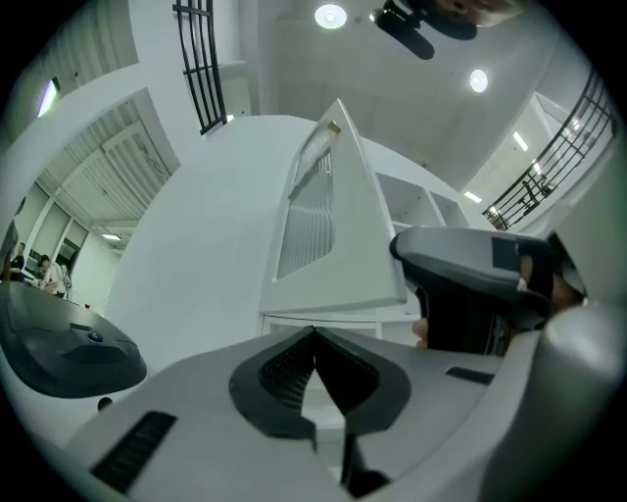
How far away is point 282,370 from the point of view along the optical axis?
6.9 centimetres

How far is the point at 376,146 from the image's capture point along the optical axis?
55.33 inches

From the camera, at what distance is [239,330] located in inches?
19.26

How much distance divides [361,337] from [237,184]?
3.434 ft

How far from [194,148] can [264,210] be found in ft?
4.35

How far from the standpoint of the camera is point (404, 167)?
48.94 inches

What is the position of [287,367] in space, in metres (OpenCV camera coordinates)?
(-0.015, 0.068, 0.074)

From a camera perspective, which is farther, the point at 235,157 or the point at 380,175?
the point at 235,157

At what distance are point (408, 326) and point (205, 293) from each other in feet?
2.91

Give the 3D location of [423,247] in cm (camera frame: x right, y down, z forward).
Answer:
(6.5, -0.2, 7.6)

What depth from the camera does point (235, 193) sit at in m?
0.81

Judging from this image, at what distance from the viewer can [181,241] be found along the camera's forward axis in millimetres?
632

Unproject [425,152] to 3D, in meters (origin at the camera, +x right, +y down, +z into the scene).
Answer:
(2.770, -2.440, 2.705)

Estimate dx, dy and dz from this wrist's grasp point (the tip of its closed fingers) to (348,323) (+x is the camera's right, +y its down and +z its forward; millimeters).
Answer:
(74, 112, 208)

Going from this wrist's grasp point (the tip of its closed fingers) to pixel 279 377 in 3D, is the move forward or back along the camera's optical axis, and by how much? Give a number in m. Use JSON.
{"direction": "back", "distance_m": 0.044}

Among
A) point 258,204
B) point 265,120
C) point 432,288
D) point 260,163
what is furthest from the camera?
point 265,120

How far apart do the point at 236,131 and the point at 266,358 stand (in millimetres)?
2107

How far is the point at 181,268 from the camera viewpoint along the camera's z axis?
0.57 metres

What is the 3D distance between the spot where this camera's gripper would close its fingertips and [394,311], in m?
0.60

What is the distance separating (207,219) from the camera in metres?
0.71

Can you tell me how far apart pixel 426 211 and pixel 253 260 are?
858 millimetres

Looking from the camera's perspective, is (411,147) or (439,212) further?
(411,147)

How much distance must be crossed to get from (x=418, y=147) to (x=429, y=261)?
4368 mm

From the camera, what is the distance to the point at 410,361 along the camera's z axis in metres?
0.05

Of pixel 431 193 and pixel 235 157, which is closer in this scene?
pixel 431 193

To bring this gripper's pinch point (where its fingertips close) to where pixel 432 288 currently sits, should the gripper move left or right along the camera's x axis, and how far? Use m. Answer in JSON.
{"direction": "right", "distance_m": 0.073}

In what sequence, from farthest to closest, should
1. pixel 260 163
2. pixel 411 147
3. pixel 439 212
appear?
pixel 411 147 > pixel 260 163 > pixel 439 212
